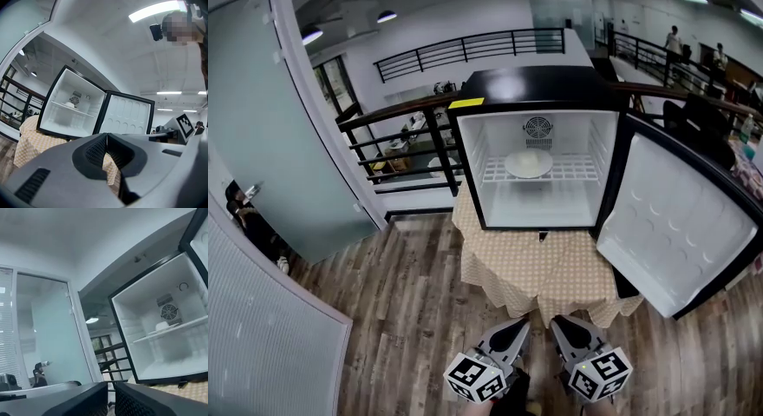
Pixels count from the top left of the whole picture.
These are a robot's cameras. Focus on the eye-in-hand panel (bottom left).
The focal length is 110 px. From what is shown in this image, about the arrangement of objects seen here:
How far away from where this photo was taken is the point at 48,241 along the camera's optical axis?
208.5 cm

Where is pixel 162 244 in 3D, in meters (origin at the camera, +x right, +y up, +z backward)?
(1.376, 1.656, -2.341)

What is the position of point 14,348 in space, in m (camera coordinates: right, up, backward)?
(-1.006, -0.367, -1.016)

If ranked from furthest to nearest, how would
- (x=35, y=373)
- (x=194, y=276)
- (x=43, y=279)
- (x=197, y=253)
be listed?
(x=43, y=279) > (x=35, y=373) > (x=194, y=276) > (x=197, y=253)

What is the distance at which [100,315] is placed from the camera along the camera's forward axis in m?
3.96

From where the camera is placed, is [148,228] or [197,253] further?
[148,228]

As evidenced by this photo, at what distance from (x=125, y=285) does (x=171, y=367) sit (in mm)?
432

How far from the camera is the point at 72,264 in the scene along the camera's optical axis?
2.27m

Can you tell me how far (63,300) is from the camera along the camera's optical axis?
1.86 meters

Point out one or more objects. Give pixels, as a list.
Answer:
- plate (170,326)

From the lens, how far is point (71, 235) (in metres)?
2.47

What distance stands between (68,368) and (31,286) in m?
1.33

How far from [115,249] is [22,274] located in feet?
4.73

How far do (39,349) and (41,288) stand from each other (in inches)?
36.11

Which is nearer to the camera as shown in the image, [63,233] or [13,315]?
[13,315]

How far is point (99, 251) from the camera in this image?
1882mm

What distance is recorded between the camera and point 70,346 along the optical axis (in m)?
1.59

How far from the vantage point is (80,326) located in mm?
1830
